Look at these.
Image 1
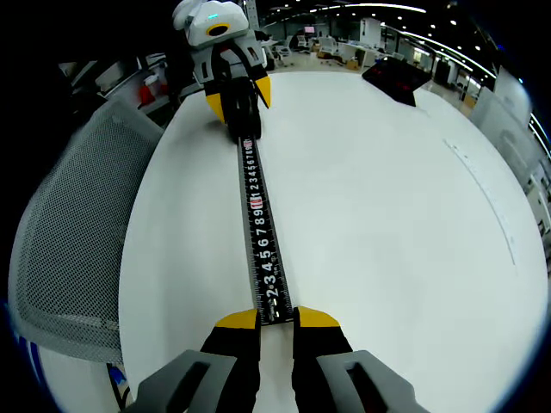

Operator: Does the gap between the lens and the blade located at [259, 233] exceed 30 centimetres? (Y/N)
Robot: N
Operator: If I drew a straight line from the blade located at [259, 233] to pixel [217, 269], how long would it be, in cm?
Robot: 4.8 centimetres
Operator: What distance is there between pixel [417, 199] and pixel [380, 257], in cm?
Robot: 9.9 centimetres
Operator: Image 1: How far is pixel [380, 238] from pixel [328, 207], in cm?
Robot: 5.8 centimetres
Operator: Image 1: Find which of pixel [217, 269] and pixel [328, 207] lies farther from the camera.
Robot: pixel [328, 207]
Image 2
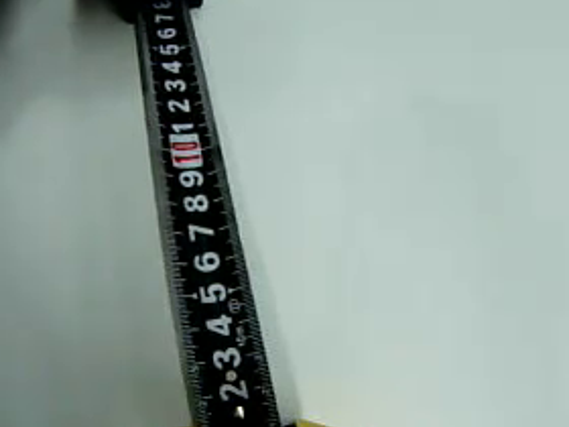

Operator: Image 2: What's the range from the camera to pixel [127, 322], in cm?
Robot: 13.4 centimetres
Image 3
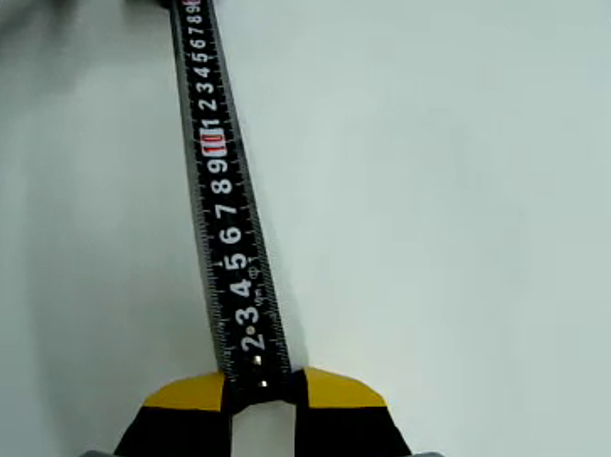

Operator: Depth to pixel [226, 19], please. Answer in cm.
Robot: 16.8 centimetres
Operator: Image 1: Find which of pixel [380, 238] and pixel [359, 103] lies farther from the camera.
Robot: pixel [359, 103]
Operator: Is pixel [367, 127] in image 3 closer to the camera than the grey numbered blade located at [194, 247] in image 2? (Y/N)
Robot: N
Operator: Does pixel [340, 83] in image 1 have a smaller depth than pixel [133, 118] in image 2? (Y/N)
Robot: N
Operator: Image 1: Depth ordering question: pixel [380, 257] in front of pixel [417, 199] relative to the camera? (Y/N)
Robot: Y
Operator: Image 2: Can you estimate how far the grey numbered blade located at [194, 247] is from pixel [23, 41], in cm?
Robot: 15.0 centimetres
